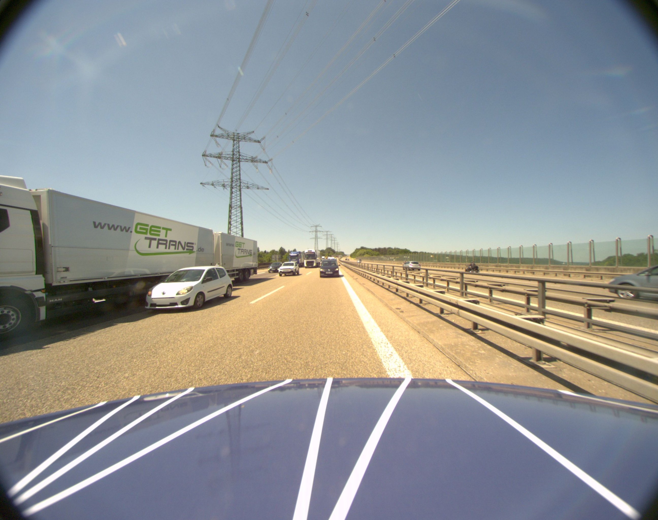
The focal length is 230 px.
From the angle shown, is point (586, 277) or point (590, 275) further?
point (586, 277)

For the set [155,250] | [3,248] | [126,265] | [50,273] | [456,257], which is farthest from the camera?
[456,257]

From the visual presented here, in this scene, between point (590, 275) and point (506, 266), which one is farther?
point (506, 266)

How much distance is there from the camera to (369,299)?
31.1ft

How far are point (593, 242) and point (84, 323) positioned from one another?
35.5m

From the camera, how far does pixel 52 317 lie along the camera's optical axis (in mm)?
5970

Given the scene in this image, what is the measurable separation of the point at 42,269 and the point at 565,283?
27.9 metres

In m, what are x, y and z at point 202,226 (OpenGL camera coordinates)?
(-7.16, 2.01, -12.98)

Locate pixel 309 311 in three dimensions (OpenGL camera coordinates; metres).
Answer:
(-0.66, -1.60, -7.55)

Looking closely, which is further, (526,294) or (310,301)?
(310,301)

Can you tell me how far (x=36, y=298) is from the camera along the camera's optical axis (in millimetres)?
5676

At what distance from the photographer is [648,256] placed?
17705mm

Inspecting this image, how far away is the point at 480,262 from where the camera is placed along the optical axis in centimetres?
3813

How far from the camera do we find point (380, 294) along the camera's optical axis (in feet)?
33.3

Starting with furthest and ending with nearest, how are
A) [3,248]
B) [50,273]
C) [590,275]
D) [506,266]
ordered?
[506,266] > [590,275] > [50,273] > [3,248]

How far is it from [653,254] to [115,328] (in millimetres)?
32590

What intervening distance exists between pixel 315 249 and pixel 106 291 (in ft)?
138

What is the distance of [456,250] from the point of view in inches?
1796

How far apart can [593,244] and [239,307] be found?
30998 millimetres

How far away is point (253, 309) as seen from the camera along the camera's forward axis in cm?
825

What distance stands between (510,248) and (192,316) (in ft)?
125

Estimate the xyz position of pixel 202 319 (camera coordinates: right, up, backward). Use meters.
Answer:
(-3.92, -1.74, -7.10)

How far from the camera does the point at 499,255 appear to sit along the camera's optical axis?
1323 inches
